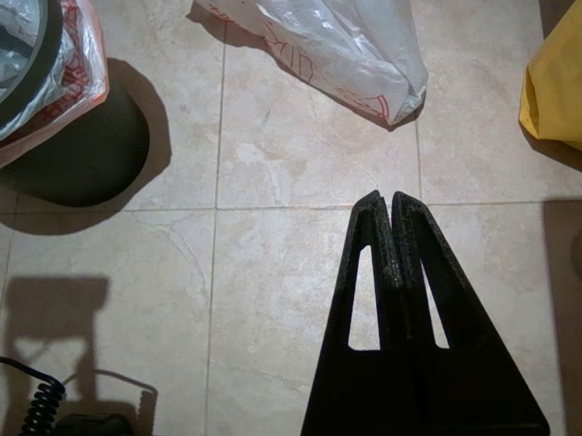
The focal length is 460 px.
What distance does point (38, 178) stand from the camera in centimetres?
62.2

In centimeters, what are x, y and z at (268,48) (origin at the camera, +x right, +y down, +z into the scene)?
(-3.3, -27.2, 75.4)

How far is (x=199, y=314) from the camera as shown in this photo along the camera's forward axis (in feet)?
2.201

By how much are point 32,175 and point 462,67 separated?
0.613 m

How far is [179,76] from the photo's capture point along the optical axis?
767 millimetres

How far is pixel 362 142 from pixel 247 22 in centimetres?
24.0

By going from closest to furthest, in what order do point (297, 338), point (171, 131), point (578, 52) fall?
point (578, 52) < point (297, 338) < point (171, 131)

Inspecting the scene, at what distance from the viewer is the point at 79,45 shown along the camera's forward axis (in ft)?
1.692

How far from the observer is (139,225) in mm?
718

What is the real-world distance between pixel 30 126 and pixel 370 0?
39.3 cm

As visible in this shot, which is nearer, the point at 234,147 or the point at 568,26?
the point at 568,26

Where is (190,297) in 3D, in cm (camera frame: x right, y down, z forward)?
(-14.0, 11.4, 67.9)

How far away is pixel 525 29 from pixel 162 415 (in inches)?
31.06

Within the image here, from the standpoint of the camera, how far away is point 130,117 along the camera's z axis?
0.691 metres

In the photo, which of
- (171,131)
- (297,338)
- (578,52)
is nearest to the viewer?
(578,52)

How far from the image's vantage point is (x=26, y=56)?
1.956 ft

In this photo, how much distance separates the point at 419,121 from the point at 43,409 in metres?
0.574

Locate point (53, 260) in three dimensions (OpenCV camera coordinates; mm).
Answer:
(-344, 63, 726)

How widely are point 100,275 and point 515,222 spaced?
23.84 inches

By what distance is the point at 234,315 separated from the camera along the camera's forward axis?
0.663 m

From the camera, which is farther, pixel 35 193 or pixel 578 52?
pixel 35 193

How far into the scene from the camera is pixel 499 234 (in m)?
0.629
